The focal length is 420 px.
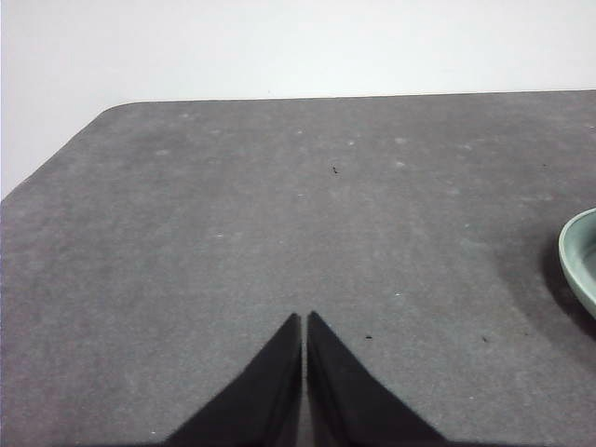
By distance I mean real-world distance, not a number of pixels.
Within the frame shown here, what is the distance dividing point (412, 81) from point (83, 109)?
0.533 metres

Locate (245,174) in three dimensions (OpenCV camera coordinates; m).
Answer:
(-0.066, -0.055, 0.466)

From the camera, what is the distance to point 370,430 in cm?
6.8

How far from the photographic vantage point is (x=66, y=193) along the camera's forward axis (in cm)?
43.6

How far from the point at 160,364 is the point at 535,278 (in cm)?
26.9

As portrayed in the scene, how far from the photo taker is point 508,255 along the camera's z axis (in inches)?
13.34

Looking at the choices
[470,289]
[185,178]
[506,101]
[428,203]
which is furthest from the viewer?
[506,101]

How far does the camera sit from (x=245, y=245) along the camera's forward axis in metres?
0.356

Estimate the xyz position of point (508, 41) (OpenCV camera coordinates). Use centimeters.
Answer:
(31.7, -28.5, 66.1)

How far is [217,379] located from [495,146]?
43.7cm

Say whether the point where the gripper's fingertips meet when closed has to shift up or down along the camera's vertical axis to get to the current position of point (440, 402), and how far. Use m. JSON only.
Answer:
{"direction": "down", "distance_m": 0.068}

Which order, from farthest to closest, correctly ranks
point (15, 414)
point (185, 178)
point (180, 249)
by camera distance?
point (185, 178)
point (180, 249)
point (15, 414)

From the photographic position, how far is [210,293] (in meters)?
0.306

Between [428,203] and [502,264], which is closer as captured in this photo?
[502,264]

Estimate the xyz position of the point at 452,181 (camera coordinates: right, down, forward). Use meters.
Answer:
(0.155, -0.045, 0.447)

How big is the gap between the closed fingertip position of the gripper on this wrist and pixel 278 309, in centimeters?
17.2

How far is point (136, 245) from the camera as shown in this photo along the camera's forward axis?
358 millimetres

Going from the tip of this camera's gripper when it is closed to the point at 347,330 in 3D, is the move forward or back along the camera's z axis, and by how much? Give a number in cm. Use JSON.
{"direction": "forward", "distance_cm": 15.3}

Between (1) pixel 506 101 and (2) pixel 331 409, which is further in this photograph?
(1) pixel 506 101

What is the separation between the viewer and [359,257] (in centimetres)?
34.1

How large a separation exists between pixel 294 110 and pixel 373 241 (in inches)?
14.11

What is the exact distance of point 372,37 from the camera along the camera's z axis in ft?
2.129

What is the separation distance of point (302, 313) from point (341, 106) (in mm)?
449

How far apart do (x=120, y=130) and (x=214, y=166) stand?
0.194m

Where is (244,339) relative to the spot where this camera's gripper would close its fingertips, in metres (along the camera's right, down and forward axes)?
(-0.040, 0.044, 0.147)

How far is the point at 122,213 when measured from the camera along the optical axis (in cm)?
40.1

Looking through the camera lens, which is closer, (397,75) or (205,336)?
(205,336)
